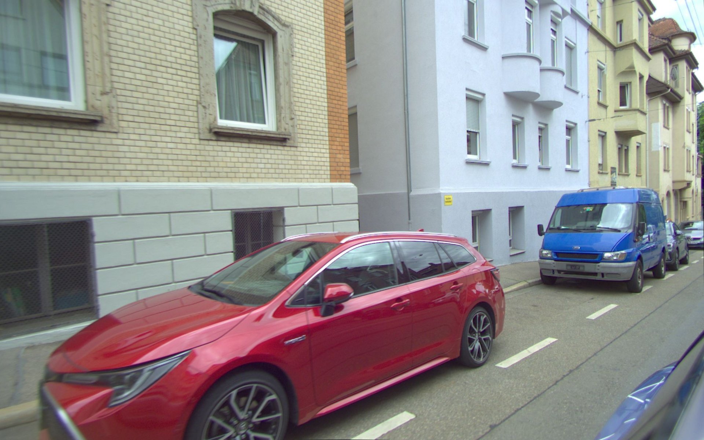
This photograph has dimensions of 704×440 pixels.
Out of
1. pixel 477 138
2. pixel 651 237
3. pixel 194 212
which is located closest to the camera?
pixel 194 212

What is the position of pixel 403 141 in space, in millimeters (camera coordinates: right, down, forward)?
(1556, -1971, 10036)

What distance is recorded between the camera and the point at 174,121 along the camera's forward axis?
5113mm

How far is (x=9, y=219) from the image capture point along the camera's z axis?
3.95 meters

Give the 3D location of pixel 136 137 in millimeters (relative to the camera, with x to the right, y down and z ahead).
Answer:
(-2791, -1000, 4814)

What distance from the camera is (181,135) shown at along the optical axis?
5.18 metres

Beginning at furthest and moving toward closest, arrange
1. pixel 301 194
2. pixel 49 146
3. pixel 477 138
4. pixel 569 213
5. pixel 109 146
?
pixel 477 138 → pixel 569 213 → pixel 301 194 → pixel 109 146 → pixel 49 146

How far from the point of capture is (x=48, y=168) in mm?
4233

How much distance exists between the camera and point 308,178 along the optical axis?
21.6ft

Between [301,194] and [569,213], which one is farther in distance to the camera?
[569,213]

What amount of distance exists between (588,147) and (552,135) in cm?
404

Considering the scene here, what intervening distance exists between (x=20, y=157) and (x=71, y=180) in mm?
503

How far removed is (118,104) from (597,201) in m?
9.98

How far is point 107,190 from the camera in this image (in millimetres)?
4522

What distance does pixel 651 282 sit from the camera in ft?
28.6

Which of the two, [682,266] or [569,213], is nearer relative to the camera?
[569,213]

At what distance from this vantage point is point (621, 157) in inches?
771

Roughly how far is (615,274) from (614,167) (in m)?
14.3

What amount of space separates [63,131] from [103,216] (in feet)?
3.45

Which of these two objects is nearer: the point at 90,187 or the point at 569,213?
the point at 90,187

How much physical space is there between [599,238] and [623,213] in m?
1.95

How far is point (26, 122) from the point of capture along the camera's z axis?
13.4 ft

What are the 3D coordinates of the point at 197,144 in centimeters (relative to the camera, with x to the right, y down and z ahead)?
(-219, -99, 530)
